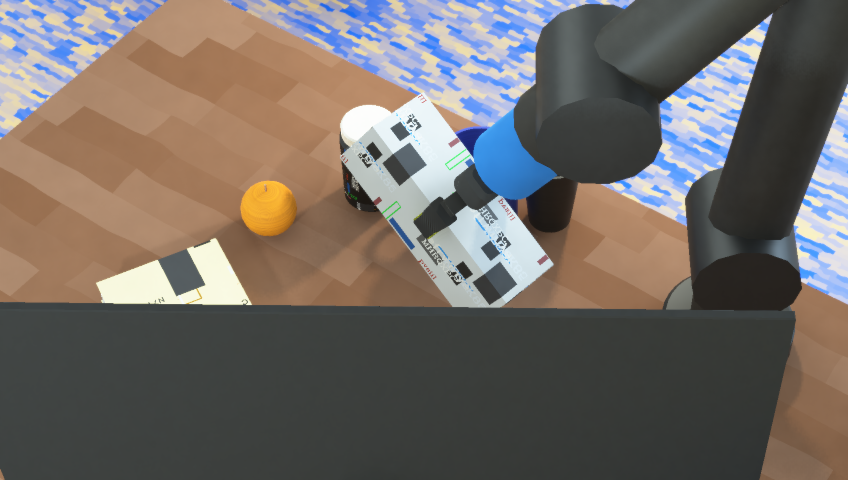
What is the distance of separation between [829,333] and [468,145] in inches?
17.05

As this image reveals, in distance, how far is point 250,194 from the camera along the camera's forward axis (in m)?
1.816

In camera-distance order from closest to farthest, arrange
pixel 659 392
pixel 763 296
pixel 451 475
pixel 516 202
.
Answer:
pixel 659 392 < pixel 451 475 < pixel 763 296 < pixel 516 202

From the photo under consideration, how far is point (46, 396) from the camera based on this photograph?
1.228 metres

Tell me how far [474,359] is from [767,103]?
0.424m

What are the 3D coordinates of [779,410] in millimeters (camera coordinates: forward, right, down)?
(1675, 359, 172)

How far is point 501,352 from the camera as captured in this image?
1166 mm

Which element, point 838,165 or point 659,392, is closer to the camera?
point 659,392

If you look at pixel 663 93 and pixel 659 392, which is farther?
pixel 663 93

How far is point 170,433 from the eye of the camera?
4.129 ft

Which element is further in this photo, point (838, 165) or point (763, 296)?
point (838, 165)

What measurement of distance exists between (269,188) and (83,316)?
2.219 ft

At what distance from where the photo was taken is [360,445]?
1.261m

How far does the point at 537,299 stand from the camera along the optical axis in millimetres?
1777

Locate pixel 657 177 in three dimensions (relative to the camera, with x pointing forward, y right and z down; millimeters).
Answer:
(3112, 438, -117)

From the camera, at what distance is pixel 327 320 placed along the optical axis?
1145 mm

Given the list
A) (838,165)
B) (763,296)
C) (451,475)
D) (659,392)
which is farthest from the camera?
(838,165)

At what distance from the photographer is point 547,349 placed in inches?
45.70

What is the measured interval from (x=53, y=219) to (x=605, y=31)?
772 millimetres

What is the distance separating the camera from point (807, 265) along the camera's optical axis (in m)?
2.962

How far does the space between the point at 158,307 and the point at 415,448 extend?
23.8cm

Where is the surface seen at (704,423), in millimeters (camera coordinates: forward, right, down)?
(1222, 206, 135)

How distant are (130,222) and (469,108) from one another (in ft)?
4.792
